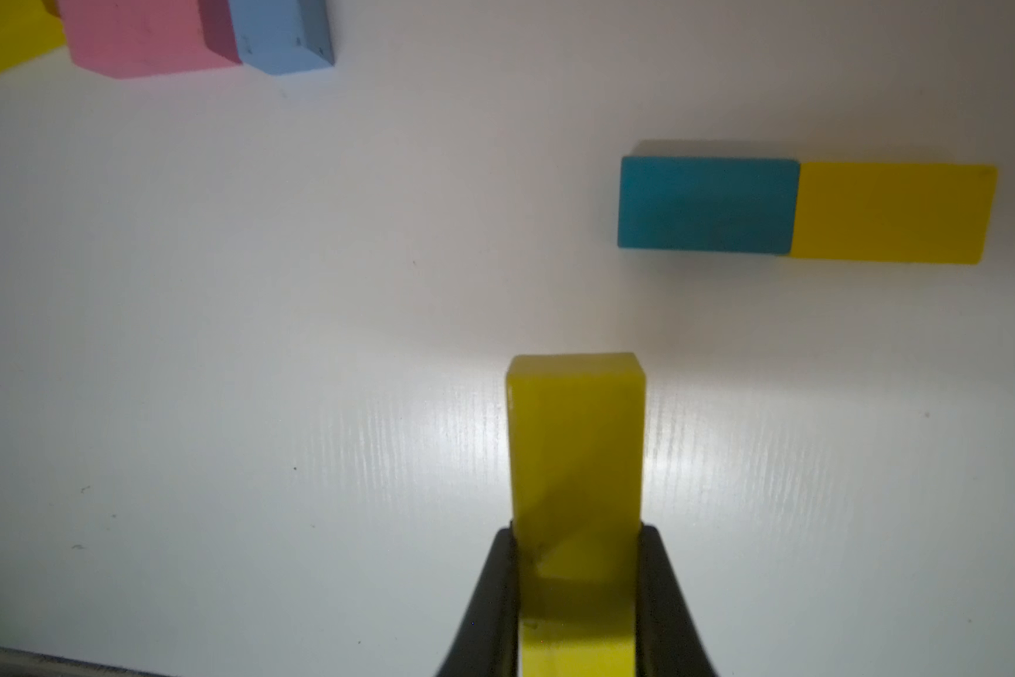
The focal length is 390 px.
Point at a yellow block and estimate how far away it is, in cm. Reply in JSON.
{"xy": [891, 213], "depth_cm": 13.4}
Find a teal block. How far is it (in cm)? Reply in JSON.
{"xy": [708, 205], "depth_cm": 13.9}
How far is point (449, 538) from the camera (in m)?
0.186
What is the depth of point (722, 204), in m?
0.138
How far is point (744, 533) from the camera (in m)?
0.170
